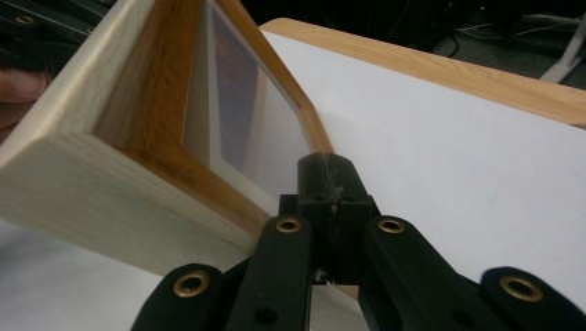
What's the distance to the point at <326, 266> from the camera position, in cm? Roughly 8.3 cm.
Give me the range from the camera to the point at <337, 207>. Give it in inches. Roughly 3.2 in.
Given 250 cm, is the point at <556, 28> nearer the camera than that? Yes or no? Yes.
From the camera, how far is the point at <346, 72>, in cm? Roughly 40.6 cm.
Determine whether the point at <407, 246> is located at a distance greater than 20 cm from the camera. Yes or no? No.
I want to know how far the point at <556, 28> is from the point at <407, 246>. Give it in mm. Roughly 2119 mm.
